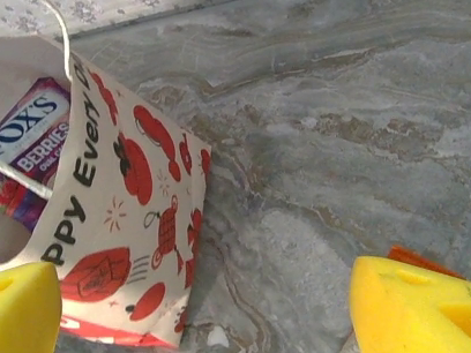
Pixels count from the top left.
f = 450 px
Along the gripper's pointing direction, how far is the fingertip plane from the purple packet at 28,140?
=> Along the tool axis, the purple packet at 28,140 sits beyond the tool tip by 233 mm.
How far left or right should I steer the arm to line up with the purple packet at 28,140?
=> To line the gripper up with the purple packet at 28,140, it needs to move 131 mm left.
